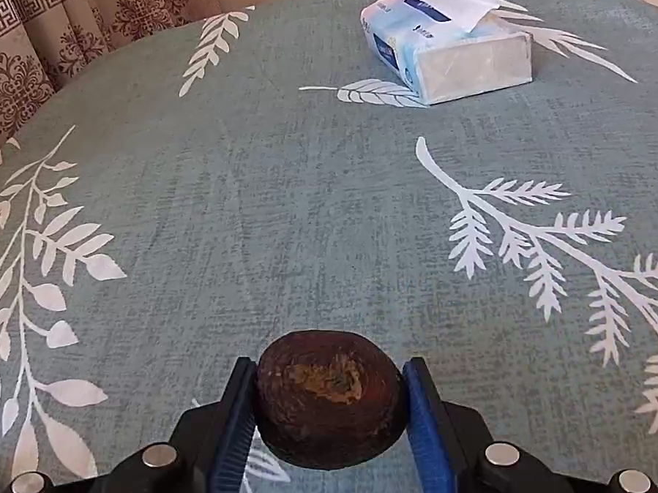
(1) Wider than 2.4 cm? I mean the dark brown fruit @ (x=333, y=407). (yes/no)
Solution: Yes
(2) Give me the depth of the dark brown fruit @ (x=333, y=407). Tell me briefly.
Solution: The dark brown fruit @ (x=333, y=407) sits 10.2 cm from the camera.
